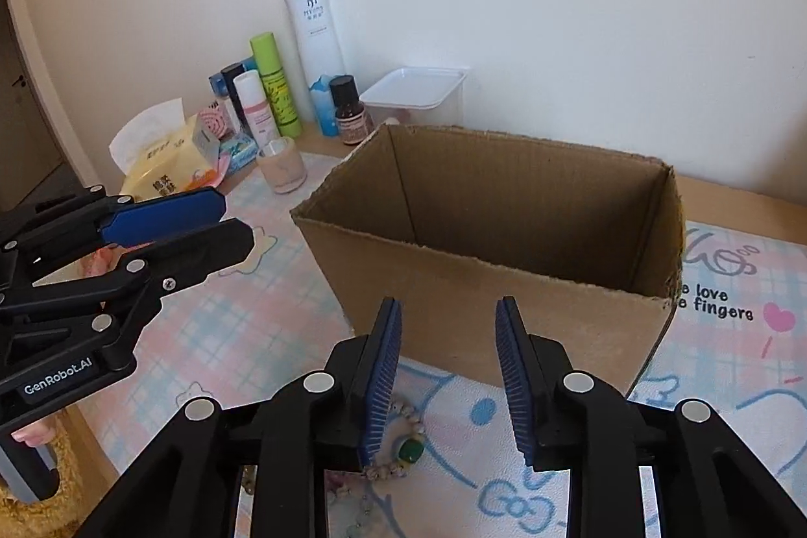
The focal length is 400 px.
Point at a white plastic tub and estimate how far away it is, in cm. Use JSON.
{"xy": [414, 95], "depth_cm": 39.2}
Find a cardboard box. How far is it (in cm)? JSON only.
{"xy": [447, 221], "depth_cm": 28.8}
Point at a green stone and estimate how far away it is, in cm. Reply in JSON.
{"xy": [410, 450], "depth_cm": 20.6}
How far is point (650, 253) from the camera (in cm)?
20.8
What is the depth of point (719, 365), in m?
0.21
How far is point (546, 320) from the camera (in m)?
0.16
